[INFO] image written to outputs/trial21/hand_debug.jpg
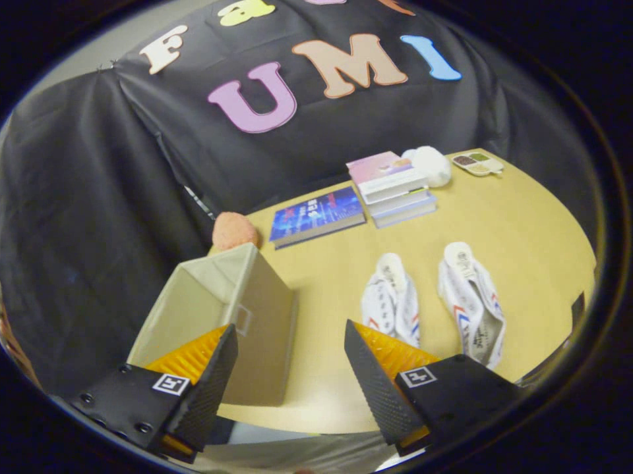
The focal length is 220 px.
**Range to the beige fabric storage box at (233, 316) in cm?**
Roughly 22.1cm.

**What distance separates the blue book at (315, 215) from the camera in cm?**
Roughly 58.7cm.

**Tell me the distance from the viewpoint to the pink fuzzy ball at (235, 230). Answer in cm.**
Roughly 60.0cm.

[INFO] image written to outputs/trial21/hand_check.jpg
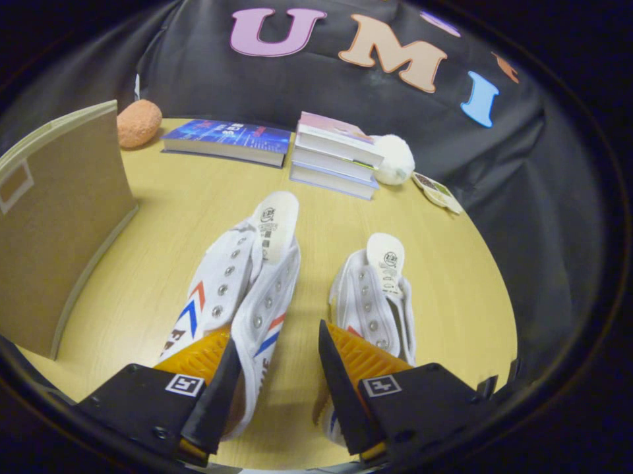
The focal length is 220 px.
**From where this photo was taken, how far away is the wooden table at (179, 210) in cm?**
Roughly 23.7cm.

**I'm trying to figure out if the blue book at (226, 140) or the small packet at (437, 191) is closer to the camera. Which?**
The blue book.

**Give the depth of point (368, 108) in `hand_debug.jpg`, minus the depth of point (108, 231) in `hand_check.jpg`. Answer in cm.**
49.5cm.

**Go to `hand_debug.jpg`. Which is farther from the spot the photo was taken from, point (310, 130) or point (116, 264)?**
Point (310, 130).

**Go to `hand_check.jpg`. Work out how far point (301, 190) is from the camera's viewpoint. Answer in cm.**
Roughly 35.7cm.

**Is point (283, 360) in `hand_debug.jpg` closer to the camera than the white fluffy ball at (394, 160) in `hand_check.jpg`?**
Yes.

